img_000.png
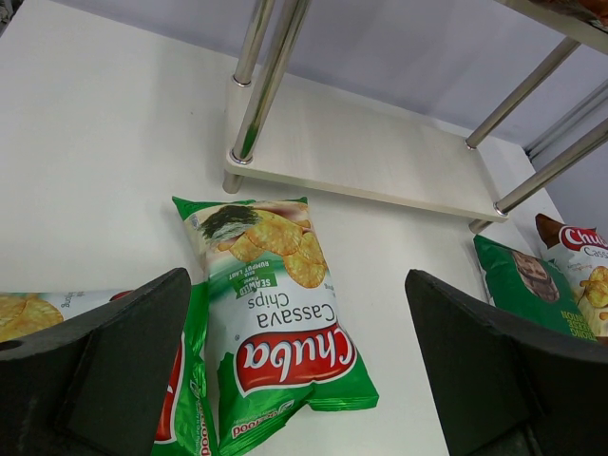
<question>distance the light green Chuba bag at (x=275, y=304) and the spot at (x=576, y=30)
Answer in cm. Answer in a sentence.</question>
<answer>My estimate is 36.7 centimeters.</answer>
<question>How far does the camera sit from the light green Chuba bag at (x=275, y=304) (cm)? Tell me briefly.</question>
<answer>Looks like 36.2 centimeters.</answer>
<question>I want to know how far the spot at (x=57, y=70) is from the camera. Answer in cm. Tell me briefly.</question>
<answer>Roughly 52.2 centimeters from the viewpoint.</answer>
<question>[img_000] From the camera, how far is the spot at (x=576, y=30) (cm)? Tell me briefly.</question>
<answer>Looks like 32.3 centimeters.</answer>
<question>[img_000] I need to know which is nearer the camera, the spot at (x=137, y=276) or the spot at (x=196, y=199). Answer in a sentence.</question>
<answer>It's the spot at (x=137, y=276).</answer>
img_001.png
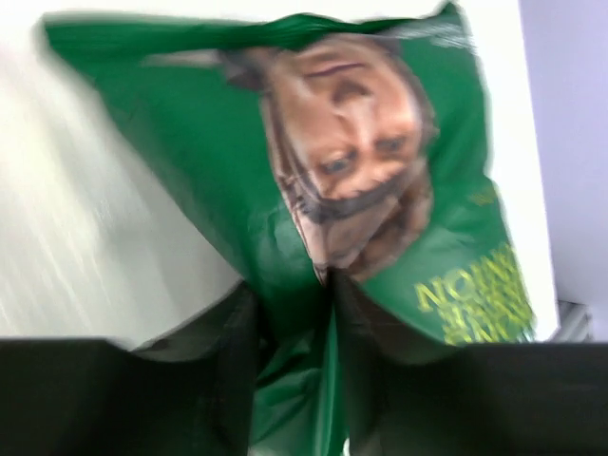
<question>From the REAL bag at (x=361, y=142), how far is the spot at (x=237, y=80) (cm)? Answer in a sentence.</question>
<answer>The distance is about 4.8 centimeters.</answer>
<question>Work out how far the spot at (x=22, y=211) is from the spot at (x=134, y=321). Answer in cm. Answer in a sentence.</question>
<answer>They're about 5.8 centimeters apart.</answer>
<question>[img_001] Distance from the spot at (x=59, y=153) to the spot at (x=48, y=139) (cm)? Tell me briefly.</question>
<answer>About 0.6 centimeters, straight-line.</answer>
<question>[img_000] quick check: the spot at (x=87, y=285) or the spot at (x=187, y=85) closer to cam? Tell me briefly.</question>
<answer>the spot at (x=87, y=285)</answer>
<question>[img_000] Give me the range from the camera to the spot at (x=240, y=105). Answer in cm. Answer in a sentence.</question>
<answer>It's roughly 53.1 centimeters from the lens.</answer>
